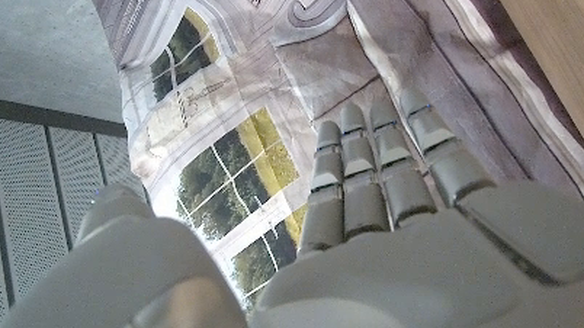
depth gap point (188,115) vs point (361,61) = 4 inches.
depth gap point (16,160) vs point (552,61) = 37 inches.
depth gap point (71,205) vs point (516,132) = 38 inches.
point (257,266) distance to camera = 25 inches.
